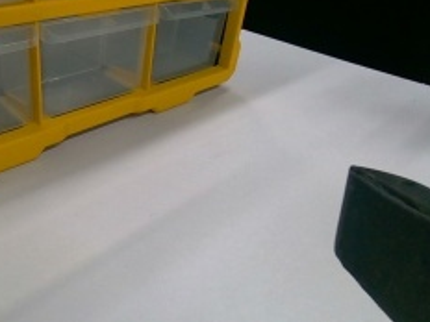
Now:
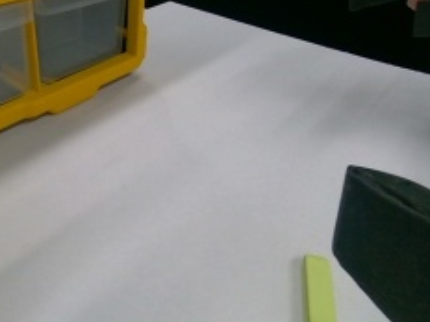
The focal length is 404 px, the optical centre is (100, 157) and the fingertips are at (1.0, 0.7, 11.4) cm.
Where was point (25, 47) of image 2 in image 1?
[142, 48]
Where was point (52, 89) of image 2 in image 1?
[157, 90]
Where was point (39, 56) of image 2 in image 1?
[153, 58]
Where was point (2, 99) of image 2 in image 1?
[117, 92]
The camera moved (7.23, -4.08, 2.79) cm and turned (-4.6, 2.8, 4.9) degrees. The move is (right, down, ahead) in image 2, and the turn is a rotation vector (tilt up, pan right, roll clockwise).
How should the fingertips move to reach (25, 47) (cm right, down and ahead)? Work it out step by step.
Match in image 1: (142, 48)
Lens distortion: small
With the camera's turn undone = (142, 48) rotated by (4.6, -2.8, -4.9) degrees = (112, 10)
Parallax in x = 112 - 25 = 87 px
Pixels from centre = 112 - 100 = 12 px
Depth = (focal length * move right - pixels from centre * move ahead) / parallax = (404 * 7.23 - 12 * 2.79) / 87 = (2920.92 - 33.48) / 87 = 2887.44 / 87 = 33.2 cm
Right of the camera = (x - centre x) * depth / focal length = (25 - 100) * 33.2 / 404 = -6.2 cm
Down from the camera = (y - centre y) * depth / focal length = (47 - 157) * 33.2 / 404 = -9.0 cm
From the fingertips = (right, down, depth) - fingertips = (-6.2, -9.0, 33.2) - (1.0, 0.7, 11.4) = (-7.2, -9.7, 21.8) cm
If I closed now, would that point be between the fingertips? no
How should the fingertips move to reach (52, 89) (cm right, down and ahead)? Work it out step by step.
Match in image 1: (157, 90)
Lens distortion: small
With the camera's turn undone = (157, 90) rotated by (4.6, -2.8, -4.9) degrees = (130, 53)
Parallax in x = 130 - 52 = 78 px
Pixels from centre = 130 - 100 = 30 px
Depth = (focal length * move right - pixels from centre * move ahead) / parallax = (404 * 7.23 - 30 * 2.79) / 78 = (2920.92 - 83.7) / 78 = 2837.22 / 78 = 36.4 cm
Right of the camera = (x - centre x) * depth / focal length = (52 - 100) * 36.4 / 404 = -4.3 cm
Down from the camera = (y - centre y) * depth / focal length = (89 - 157) * 36.4 / 404 = -6.1 cm
From the fingertips = (right, down, depth) - fingertips = (-4.3, -6.1, 36.4) - (1.0, 0.7, 11.4) = (-5.3, -6.8, 25.0) cm
If I closed now, would that point be between the fingertips? no
